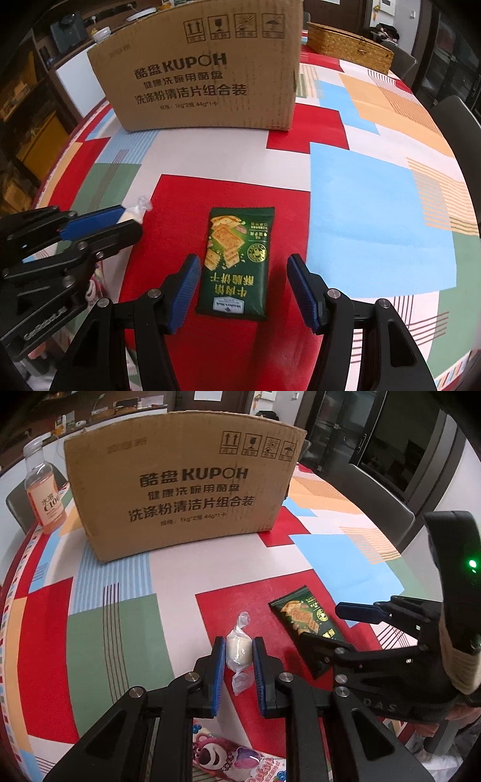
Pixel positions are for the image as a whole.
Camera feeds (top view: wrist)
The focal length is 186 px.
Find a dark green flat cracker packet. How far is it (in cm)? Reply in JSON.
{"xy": [237, 262], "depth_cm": 12.5}
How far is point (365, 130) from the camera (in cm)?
19.6
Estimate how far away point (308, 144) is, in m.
0.18
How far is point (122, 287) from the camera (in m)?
0.13
